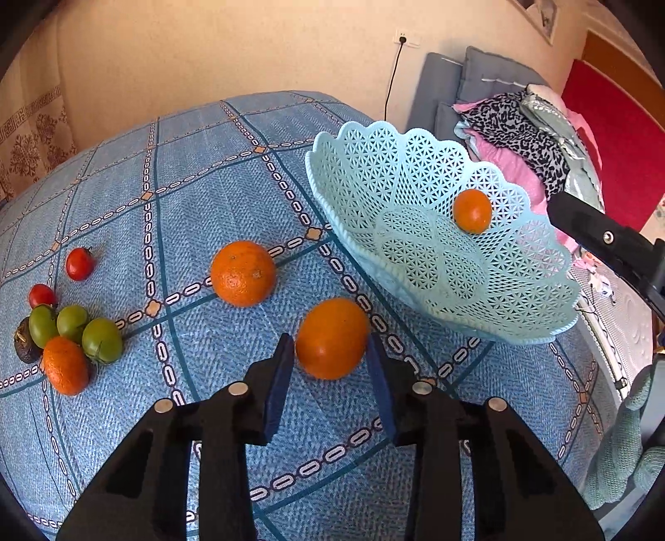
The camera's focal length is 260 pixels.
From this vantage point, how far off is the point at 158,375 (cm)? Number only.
11.7
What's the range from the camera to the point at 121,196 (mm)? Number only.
190
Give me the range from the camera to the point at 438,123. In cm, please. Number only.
110.7
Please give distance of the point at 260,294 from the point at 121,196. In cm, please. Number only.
20.6
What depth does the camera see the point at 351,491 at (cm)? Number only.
9.7
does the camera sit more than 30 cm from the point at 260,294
nope
